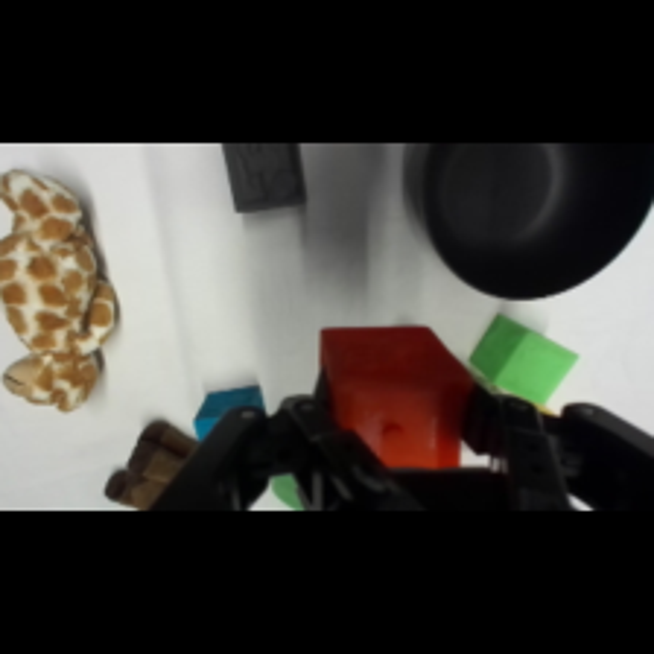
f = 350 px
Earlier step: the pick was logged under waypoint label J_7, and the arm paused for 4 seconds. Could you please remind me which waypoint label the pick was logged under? The pick was logged under waypoint label J_7.
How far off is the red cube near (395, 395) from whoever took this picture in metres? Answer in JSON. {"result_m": 0.126}
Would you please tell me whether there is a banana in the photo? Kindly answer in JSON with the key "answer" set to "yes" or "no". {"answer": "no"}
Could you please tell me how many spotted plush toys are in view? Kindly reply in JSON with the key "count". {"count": 1}
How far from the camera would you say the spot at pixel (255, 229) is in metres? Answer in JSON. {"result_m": 0.315}
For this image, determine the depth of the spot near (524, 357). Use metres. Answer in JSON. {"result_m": 0.310}
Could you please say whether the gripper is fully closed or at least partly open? At least partly open
